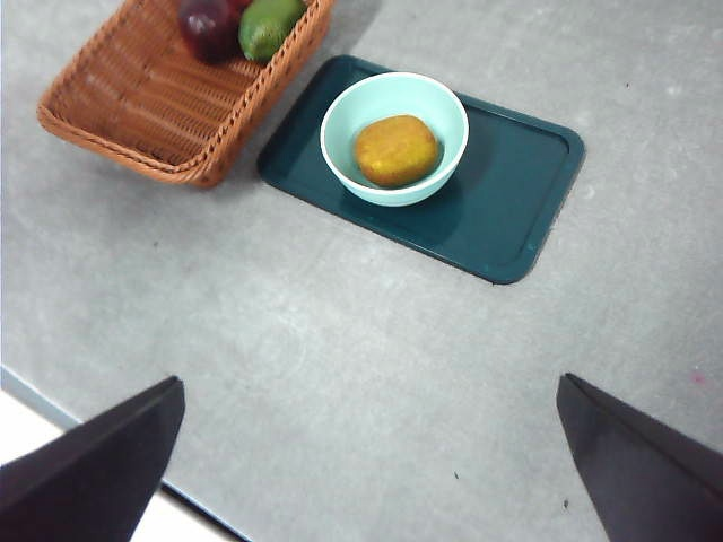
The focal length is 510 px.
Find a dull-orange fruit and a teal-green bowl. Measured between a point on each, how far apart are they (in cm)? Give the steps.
Dull-orange fruit: pixel (395, 150), depth ≈ 41.7 cm
Teal-green bowl: pixel (338, 113), depth ≈ 43.5 cm
Difference in the image plane ≈ 6.0 cm
Depth difference = 43.5 - 41.7 = 1.8 cm
Distance = √(difference in the image plane² + depth difference²) = √(6.0² + 1.8²) = 6.3 cm
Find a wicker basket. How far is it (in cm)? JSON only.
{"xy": [170, 102], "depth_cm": 51.5}
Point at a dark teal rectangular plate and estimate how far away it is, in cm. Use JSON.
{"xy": [521, 202], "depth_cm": 43.9}
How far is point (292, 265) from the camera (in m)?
0.440
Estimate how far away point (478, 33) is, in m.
0.526
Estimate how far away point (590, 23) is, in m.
0.516
